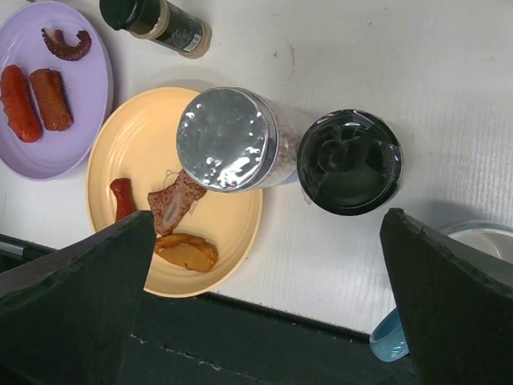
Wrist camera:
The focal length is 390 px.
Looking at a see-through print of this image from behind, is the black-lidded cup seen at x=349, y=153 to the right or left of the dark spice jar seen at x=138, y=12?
left

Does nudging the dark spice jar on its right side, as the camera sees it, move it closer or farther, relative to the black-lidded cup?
farther

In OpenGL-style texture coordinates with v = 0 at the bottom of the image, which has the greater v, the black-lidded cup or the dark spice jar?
the dark spice jar

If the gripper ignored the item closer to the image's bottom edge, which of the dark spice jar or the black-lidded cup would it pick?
the dark spice jar

